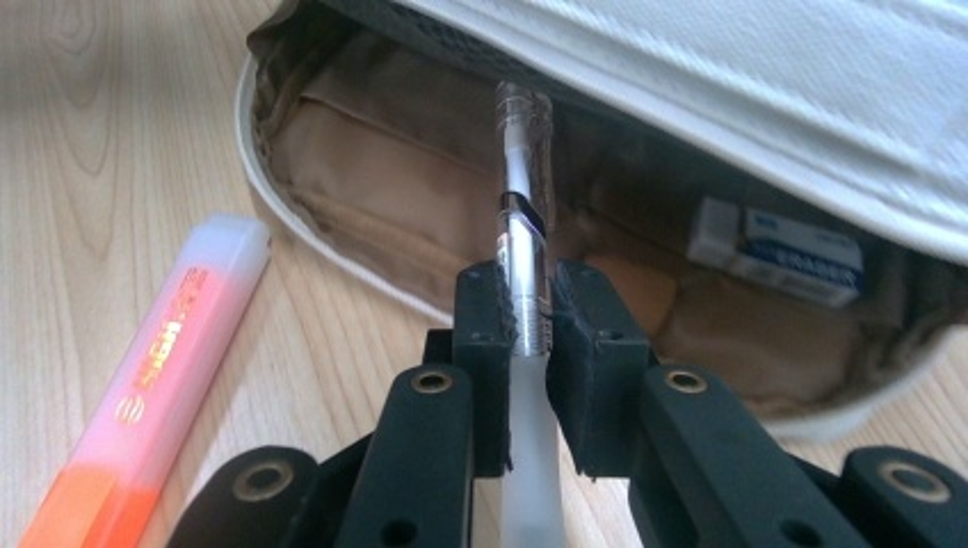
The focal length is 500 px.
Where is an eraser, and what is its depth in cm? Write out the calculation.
Location: (775, 252)
Endpoints: (768, 287), (790, 220)
Size in pixels = sqrt((790 - 768)^2 + (287 - 220)^2) = 71 px
Real size ≈ 2.0 cm
Depth = focal length * real size / size in pixels = 500 * 2.0 / 71 = 14.1 cm
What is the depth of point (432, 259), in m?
0.157
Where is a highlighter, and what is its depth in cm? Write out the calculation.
Location: (147, 377)
Endpoints: (118, 372), (196, 416)
Size in pixels = sqrt((196 - 118)^2 + (416 - 372)^2) = 90 px
Real size ≈ 2.4 cm
Depth = focal length * real size / size in pixels = 500 * 2.4 / 90 = 13.3 cm
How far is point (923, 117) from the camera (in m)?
0.080
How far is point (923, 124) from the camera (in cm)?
8.1
